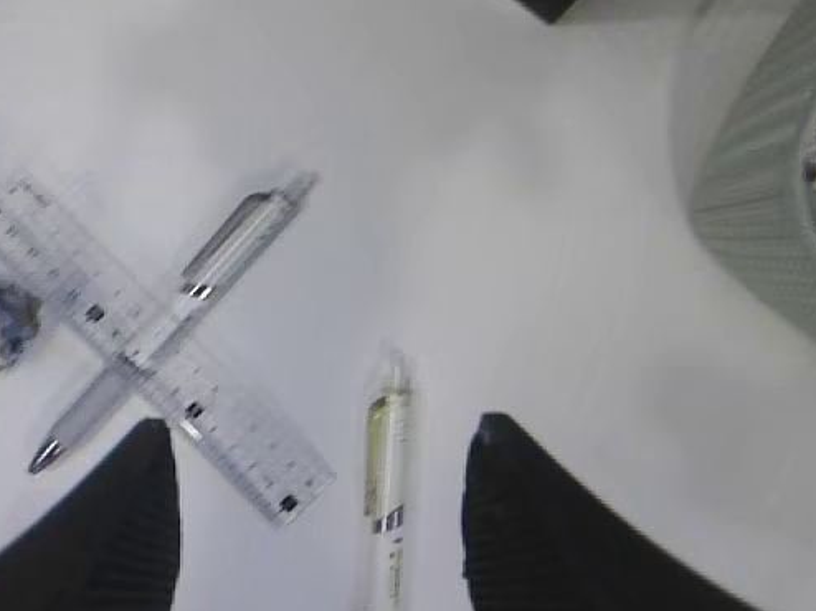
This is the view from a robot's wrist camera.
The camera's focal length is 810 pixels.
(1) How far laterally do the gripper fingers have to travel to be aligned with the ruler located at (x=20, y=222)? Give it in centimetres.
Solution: 10.6 centimetres left.
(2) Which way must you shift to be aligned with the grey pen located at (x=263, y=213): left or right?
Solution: Left.
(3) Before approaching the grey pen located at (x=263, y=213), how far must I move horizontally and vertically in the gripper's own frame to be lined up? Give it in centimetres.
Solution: 1.7 centimetres left; 3.2 centimetres down.
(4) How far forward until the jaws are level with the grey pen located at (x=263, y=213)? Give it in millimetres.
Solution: 183 millimetres.
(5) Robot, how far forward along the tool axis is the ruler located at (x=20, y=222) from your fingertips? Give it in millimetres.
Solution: 183 millimetres.
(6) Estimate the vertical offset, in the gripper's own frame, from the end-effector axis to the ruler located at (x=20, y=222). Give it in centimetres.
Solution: 3.5 centimetres down.
